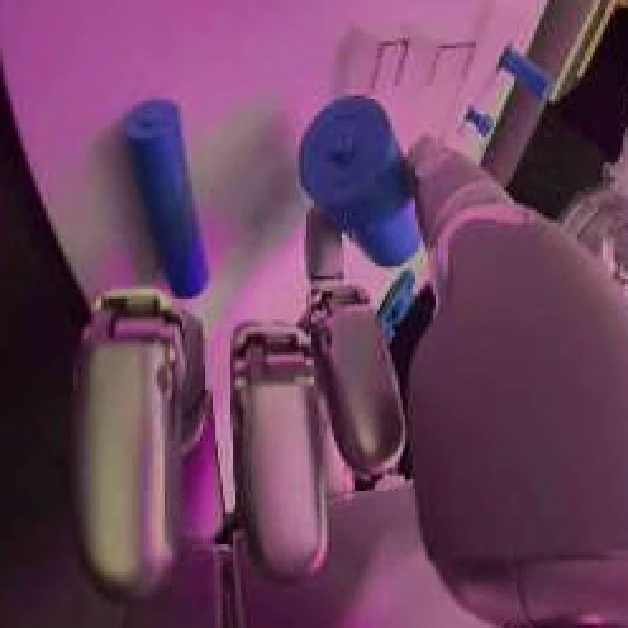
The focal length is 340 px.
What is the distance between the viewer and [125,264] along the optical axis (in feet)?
0.34

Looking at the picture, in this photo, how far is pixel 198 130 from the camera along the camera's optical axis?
0.10 metres

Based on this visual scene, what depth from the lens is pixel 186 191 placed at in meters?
0.09

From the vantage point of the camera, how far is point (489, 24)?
0.17m

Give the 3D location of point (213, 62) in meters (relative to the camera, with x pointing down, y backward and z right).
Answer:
(-0.055, -0.087, -0.031)

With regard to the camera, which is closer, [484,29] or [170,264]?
[170,264]

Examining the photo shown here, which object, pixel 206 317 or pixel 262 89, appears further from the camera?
pixel 206 317

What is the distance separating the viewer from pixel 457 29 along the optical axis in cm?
15.5

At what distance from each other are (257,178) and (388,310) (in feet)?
0.83

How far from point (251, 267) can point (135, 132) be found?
8.3 cm

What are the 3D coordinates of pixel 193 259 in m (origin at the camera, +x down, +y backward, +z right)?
(-0.013, -0.102, -0.037)

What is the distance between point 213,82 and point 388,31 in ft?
0.27

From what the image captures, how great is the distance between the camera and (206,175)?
0.11m

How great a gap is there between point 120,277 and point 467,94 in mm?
230

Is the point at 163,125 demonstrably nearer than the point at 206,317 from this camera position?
Yes

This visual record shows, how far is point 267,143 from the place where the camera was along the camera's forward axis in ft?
0.39

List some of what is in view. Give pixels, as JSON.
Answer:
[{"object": "short blue cylinder", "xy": [363, 175]}]

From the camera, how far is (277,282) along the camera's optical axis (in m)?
0.18
